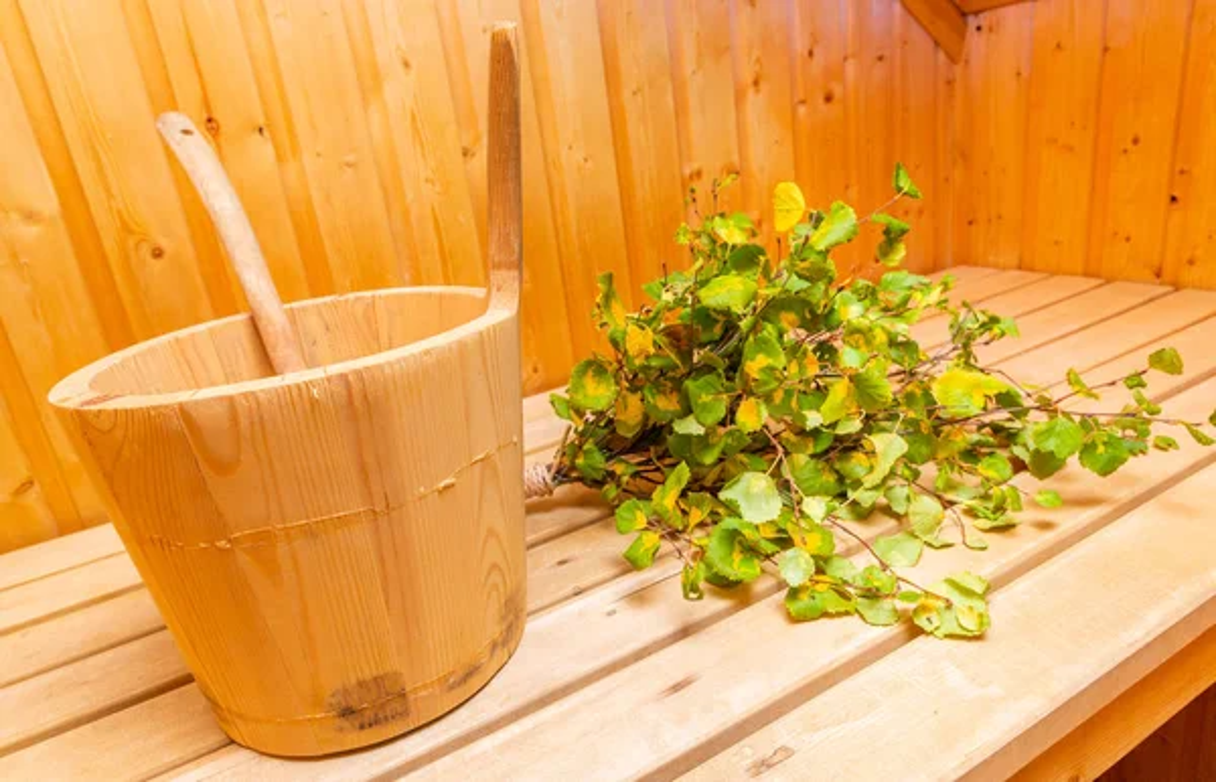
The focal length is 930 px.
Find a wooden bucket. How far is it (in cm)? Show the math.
Location: (325, 501)
Opposite edges: (246, 744), (495, 118)
Apparent span = √((495 − 246)² + (744 − 118)²) = 674 px
Physical span ≈ 35.0 cm
Depth = focal length × physical span / apparent span = 930 × 35.0 / 674 = 48.3 cm
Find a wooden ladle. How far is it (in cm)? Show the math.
Location: (236, 240)
Opposite edges: (175, 112), (296, 369)
Apparent span = √((296 − 175)² + (369 − 112)²) = 284 px
Physical span ≈ 18.8 cm
Depth = focal length × physical span / apparent span = 930 × 18.8 / 284 = 61.6 cm
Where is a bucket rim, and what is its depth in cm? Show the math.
Location: (100, 400)
Opposite edges: (47, 396), (509, 310)
Apparent span = √((509 − 47)² + (396 − 310)²) = 470 px
Physical span ≈ 24.1 cm
Depth = focal length × physical span / apparent span = 930 × 24.1 / 470 = 47.7 cm
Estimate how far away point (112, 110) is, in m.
0.820
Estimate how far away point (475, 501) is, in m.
0.513
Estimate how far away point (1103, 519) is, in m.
0.653
